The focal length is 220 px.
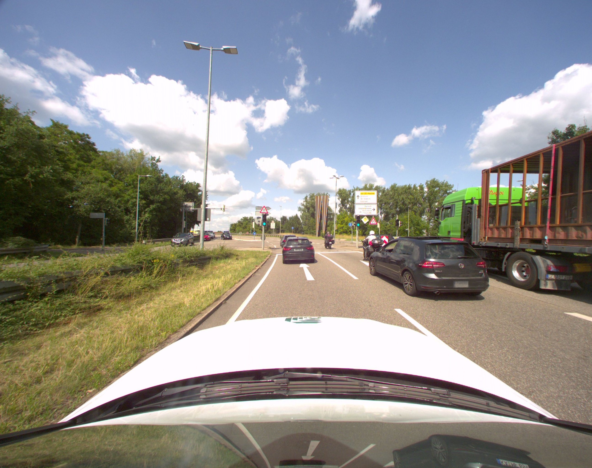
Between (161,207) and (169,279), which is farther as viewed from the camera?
(161,207)

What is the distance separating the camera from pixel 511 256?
6810mm

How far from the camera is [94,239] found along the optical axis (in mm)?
23742

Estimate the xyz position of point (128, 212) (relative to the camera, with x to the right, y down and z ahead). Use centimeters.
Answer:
(-2829, -326, 3658)

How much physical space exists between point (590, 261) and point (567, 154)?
302 cm

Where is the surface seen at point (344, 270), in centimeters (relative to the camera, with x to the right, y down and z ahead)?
(185, 153, 911)

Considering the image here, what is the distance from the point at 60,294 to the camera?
11.3ft

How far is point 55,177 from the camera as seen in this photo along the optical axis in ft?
51.0

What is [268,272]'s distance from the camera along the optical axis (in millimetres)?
9115

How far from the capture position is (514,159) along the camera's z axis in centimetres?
681

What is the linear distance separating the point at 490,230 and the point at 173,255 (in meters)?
10.6

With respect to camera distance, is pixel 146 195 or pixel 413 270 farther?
pixel 146 195

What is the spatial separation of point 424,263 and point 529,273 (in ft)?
13.6

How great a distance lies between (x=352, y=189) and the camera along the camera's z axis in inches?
893

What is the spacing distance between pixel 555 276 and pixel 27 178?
2437cm

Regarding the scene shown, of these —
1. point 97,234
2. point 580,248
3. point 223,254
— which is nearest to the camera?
point 580,248

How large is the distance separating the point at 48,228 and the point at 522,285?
3338 cm

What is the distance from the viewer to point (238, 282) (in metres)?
7.00

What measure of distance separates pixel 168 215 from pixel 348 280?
36976 millimetres

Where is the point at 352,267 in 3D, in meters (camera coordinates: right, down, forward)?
(2.31, 1.53, 9.76)

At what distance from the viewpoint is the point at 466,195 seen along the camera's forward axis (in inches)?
360

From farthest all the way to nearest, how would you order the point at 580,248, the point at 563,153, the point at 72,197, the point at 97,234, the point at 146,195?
the point at 146,195 > the point at 97,234 > the point at 72,197 > the point at 563,153 > the point at 580,248

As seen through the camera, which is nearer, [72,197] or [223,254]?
[223,254]
